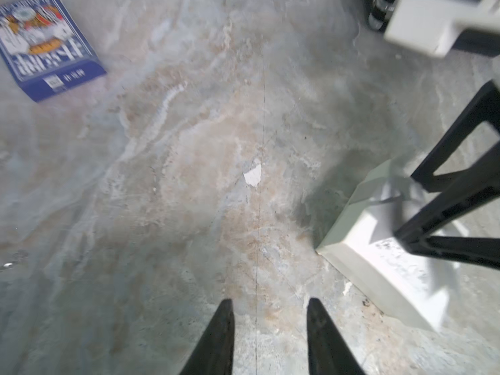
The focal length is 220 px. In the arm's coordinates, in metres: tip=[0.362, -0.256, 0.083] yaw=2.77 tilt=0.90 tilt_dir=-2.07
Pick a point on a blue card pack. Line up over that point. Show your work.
Blue card pack: at (42, 44)
Where the gripper would land: (254, 298)
Offset right in the image ≈ -0.180 m
Offset up in the image ≈ 0.179 m
Image right, in the arm's axes = (cos(yaw), sin(yaw)) = (cos(2.77), sin(2.77)) = (-0.932, 0.363)
Image up, in the arm's axes = (-sin(yaw), cos(yaw)) = (-0.363, -0.932)
Move = offset right · image right + offset up · image up = -0.180 · (-0.932, 0.363) + 0.179 · (-0.363, -0.932) = (0.103, -0.232) m
Target = tip + move = (0.362, -0.256) + (0.103, -0.232) = (0.465, -0.488) m
Distance to move = √(0.103² + (-0.232)²) = 0.254 m
Lined up before moving (within 0.02 m)? 0.254 ≥ 0.02, so no
